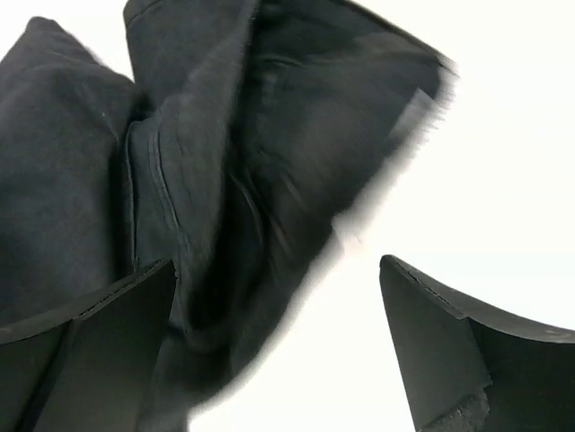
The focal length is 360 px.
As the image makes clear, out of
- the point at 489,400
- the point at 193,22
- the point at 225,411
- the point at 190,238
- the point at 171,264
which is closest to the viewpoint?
the point at 489,400

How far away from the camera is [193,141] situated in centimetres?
19.7

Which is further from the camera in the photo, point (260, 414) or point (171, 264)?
point (260, 414)

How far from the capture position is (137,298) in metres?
0.11

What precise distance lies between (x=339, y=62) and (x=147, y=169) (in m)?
0.13

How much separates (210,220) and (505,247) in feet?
0.56

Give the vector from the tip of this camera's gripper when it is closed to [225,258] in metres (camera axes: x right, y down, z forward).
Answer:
(-0.032, 0.004, 0.060)

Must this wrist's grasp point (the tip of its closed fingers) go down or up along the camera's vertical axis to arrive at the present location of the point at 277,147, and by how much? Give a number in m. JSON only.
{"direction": "up", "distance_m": 0.062}

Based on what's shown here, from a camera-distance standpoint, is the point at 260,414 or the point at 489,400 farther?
the point at 260,414

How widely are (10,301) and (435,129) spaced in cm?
26.3

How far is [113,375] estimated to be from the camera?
0.10 meters

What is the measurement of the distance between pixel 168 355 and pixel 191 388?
0.03m

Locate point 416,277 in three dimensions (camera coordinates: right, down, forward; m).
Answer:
(0.041, 0.019, 0.113)

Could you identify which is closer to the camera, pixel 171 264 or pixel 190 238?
pixel 171 264

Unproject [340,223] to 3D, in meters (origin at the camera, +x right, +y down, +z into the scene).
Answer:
(0.033, 0.003, 0.235)

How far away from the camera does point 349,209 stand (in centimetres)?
22.9

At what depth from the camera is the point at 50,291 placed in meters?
0.20

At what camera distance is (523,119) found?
7.73 inches

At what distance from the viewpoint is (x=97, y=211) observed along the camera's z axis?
0.20 metres

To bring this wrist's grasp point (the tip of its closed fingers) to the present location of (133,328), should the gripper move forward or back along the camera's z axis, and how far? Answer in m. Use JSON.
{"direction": "back", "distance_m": 0.040}

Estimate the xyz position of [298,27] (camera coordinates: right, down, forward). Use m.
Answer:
(0.006, -0.117, 0.217)

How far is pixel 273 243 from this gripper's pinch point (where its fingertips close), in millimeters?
69

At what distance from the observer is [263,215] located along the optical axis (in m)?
0.21

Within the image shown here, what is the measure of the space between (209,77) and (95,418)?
0.577 ft

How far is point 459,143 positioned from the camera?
208 mm

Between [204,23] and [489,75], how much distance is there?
0.586 ft

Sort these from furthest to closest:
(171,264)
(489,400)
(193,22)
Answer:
(193,22)
(171,264)
(489,400)
